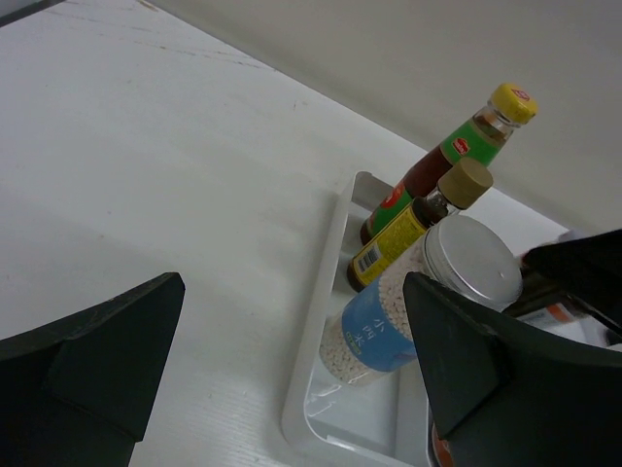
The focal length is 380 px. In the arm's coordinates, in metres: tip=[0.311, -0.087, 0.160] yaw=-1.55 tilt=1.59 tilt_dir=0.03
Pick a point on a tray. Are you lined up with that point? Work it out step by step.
Tray: at (370, 425)
Where the gripper would land if lowered vertically: (203, 395)
Error right in the image: about 0.126 m
Error up in the image: about -0.007 m
Image right, in the arm's axes = (cos(yaw), sin(yaw)) = (cos(-1.55), sin(-1.55)) = (0.021, -1.000)
Image up, in the arm's axes = (-sin(yaw), cos(yaw)) = (1.000, 0.021)
Move = error right * image right + error up * image up = 0.126 * (0.021, -1.000) + (-0.007) * (1.000, 0.021) = (-0.004, -0.126) m
Target = tip + move = (0.311, -0.087) + (-0.004, -0.126) = (0.307, -0.213) m
Length of the move = sqrt((-0.004)^2 + (-0.126)^2) = 0.126 m
Lined up (within 0.02 m)? 0.126 >= 0.02, so no
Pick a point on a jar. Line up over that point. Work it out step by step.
Jar: at (367, 342)
Where the gripper would land if lowered vertically: (203, 395)
Error right in the image: about 0.090 m
Error up in the image: about 0.027 m
Image right, in the arm's axes = (cos(yaw), sin(yaw)) = (cos(-1.55), sin(-1.55)) = (0.021, -1.000)
Image up, in the arm's axes = (-sin(yaw), cos(yaw)) = (1.000, 0.021)
Move = error right * image right + error up * image up = 0.090 * (0.021, -1.000) + 0.027 * (1.000, 0.021) = (0.029, -0.089) m
Target = tip + move = (0.311, -0.087) + (0.029, -0.089) = (0.340, -0.176) m
Length of the move = sqrt(0.029^2 + (-0.089)^2) = 0.094 m
Lined up before moving (within 0.02 m)? 0.094 >= 0.02, so no
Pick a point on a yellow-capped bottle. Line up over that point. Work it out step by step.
Yellow-capped bottle: at (482, 135)
Where the gripper would land if lowered vertically: (203, 395)
Error right in the image: about 0.142 m
Error up in the image: about 0.158 m
Image right, in the arm's axes = (cos(yaw), sin(yaw)) = (cos(-1.55), sin(-1.55)) = (0.021, -1.000)
Image up, in the arm's axes = (-sin(yaw), cos(yaw)) = (1.000, 0.021)
Move = error right * image right + error up * image up = 0.142 * (0.021, -1.000) + 0.158 * (1.000, 0.021) = (0.161, -0.139) m
Target = tip + move = (0.311, -0.087) + (0.161, -0.139) = (0.472, -0.226) m
Length of the move = sqrt(0.161^2 + (-0.139)^2) = 0.213 m
Lined up before moving (within 0.02 m)? 0.213 >= 0.02, so no
